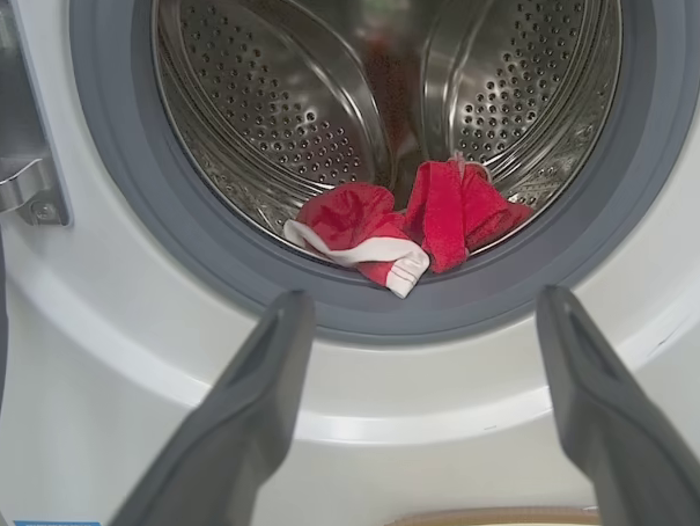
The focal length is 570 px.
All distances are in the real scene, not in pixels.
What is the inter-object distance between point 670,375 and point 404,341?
0.612ft

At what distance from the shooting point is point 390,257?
1.348 ft

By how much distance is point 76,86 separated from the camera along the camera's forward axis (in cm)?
29.3

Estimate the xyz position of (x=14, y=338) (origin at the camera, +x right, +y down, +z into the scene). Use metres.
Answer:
(-0.200, 0.045, 0.367)

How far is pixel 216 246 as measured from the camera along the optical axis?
0.350m

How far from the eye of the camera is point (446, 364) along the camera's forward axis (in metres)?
0.392

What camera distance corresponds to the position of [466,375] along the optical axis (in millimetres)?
397

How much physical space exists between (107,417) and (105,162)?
179 mm

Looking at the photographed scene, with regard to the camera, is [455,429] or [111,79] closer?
[111,79]

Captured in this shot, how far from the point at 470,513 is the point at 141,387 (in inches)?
10.17

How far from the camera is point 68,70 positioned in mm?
289

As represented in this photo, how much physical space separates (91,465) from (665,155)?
1.414 ft

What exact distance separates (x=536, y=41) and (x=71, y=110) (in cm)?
43.9

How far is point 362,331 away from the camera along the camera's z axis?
1.242ft

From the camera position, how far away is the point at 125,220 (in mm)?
338

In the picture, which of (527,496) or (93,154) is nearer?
(93,154)

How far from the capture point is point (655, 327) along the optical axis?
35.9 centimetres

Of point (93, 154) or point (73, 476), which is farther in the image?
point (73, 476)

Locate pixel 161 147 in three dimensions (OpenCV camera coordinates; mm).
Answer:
(-105, -65, 329)

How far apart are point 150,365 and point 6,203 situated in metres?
0.139

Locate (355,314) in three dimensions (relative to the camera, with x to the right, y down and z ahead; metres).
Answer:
(0.005, 0.034, 0.376)
